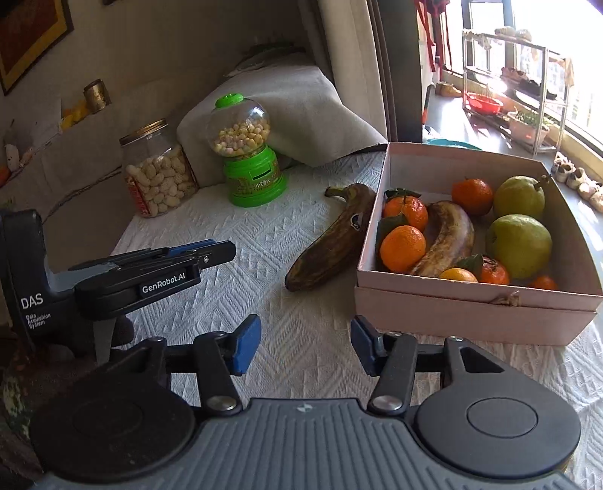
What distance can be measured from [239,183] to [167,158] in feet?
0.47

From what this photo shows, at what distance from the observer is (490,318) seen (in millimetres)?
164

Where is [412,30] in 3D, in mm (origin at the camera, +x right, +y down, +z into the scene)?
(365, -757, 674)

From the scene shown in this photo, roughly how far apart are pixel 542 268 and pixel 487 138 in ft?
6.35

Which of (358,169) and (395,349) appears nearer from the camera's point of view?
(395,349)

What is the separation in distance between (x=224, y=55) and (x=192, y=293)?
2.964 ft

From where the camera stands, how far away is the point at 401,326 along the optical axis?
0.20 meters

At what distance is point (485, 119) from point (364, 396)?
8.044ft

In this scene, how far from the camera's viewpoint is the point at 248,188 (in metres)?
0.37

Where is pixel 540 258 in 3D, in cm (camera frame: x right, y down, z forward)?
(20.4, 0.4, 17.9)

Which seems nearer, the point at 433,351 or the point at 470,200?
the point at 433,351

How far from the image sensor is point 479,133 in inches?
63.88

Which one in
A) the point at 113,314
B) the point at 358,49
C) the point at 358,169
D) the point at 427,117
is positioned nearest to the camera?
the point at 113,314

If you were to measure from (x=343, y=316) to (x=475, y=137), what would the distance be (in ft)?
6.52

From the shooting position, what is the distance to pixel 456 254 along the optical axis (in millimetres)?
212

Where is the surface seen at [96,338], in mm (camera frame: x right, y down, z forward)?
(-136, 55, 141)

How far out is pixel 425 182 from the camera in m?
0.31

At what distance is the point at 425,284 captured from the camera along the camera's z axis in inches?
6.52

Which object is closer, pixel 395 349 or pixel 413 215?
pixel 395 349

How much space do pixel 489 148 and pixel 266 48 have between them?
59.35 inches

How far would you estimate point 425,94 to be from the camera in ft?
3.89

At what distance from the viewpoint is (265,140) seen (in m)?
0.35

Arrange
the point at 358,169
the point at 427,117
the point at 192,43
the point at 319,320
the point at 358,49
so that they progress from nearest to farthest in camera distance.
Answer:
the point at 319,320, the point at 358,169, the point at 358,49, the point at 192,43, the point at 427,117
